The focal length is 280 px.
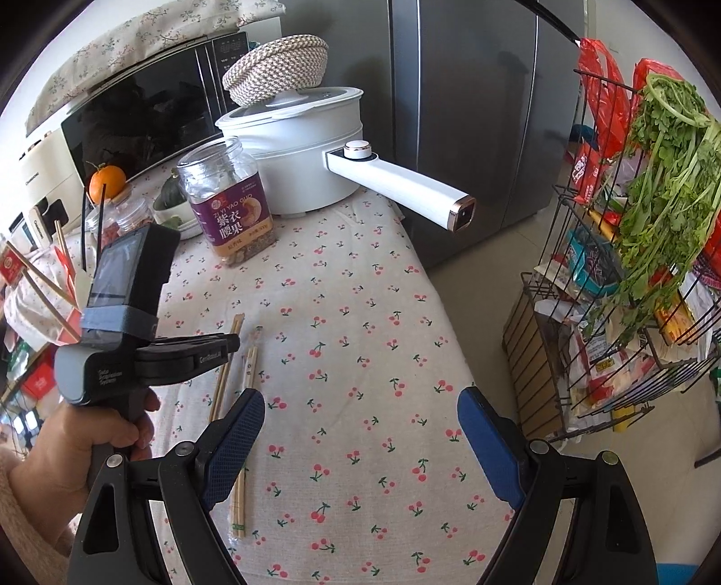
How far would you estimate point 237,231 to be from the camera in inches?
12.79

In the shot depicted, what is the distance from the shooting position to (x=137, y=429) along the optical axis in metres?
0.127

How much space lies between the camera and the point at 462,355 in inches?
10.17

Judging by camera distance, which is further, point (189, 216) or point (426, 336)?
point (189, 216)

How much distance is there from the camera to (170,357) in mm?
132

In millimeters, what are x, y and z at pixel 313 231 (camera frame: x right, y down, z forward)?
(-71, -123, 388)

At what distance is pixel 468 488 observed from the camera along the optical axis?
0.177 metres

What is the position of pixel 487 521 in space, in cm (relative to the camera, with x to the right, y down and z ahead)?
(9.7, 16.0, 15.6)

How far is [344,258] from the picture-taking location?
0.350 m

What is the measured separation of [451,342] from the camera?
0.265 meters

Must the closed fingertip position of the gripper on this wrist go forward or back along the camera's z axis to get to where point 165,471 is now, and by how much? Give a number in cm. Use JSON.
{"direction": "back", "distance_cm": 7.4}

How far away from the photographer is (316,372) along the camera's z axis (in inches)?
10.08

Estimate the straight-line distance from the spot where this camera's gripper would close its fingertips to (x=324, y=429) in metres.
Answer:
0.115

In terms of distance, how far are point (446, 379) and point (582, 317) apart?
0.211 meters

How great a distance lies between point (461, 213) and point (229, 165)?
265mm

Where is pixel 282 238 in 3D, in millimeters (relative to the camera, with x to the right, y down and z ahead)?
(-117, -114, 384)

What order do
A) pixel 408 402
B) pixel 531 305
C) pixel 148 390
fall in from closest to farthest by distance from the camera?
pixel 148 390 < pixel 408 402 < pixel 531 305

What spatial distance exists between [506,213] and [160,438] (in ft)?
3.179

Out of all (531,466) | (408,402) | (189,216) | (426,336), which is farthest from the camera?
(189,216)

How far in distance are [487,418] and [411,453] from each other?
0.137 metres

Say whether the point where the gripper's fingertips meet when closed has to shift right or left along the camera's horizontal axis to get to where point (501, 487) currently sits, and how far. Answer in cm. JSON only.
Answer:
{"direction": "right", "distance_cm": 4.2}

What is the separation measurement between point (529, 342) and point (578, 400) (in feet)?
0.533

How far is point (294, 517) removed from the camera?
17.4 centimetres

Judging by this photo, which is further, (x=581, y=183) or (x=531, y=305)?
(x=531, y=305)

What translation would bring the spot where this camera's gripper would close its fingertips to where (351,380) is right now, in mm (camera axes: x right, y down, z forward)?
(-11, 21, 120)

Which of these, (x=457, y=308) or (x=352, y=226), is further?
(x=457, y=308)

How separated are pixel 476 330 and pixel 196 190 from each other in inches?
24.64
